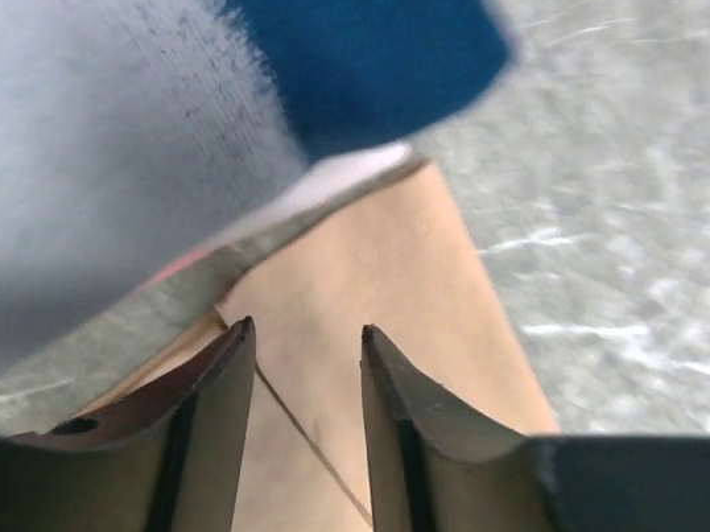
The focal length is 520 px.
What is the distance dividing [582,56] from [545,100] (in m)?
0.027

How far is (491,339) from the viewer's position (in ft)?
0.794

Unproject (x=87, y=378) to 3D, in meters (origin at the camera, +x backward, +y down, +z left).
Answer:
(-0.174, 0.039, 0.093)

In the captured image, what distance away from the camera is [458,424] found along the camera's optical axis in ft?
0.263

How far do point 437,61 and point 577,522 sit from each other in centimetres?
6.0

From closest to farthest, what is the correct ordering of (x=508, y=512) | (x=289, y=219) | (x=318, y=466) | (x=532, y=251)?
(x=508, y=512), (x=289, y=219), (x=318, y=466), (x=532, y=251)

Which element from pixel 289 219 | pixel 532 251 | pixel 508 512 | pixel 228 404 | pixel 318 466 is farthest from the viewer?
pixel 532 251

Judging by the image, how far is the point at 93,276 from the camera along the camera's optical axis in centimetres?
6.6

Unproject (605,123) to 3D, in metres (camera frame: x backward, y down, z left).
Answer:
(-0.243, -0.065, -0.115)

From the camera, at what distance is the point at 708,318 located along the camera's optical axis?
0.303 m

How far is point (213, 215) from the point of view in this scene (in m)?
0.070

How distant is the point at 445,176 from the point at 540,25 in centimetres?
7.5

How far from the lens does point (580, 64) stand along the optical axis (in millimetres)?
230

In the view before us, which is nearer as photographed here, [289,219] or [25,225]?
[25,225]

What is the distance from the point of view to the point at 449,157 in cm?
21.4

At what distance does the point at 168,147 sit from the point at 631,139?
24.9 centimetres

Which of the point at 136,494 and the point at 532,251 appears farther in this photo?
the point at 532,251

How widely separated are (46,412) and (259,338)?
0.255ft

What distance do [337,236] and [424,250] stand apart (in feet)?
0.131

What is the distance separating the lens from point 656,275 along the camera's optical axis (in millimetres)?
278

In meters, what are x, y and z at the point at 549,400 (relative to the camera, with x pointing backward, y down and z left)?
(-0.266, 0.069, -0.099)

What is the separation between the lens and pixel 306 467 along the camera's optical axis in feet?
0.710

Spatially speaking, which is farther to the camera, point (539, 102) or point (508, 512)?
point (539, 102)
